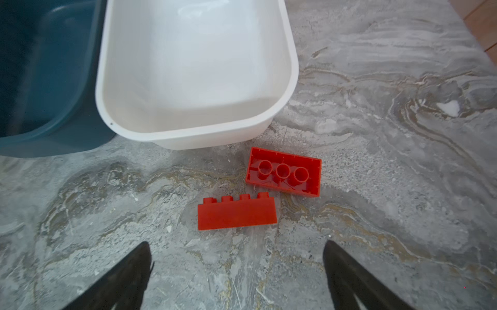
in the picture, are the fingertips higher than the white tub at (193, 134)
no

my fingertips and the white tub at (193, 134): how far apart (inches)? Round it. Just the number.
3

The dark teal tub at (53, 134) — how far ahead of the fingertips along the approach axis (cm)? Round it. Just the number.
8

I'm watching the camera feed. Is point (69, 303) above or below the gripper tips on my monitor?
below

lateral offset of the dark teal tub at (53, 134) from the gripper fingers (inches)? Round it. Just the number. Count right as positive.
-6

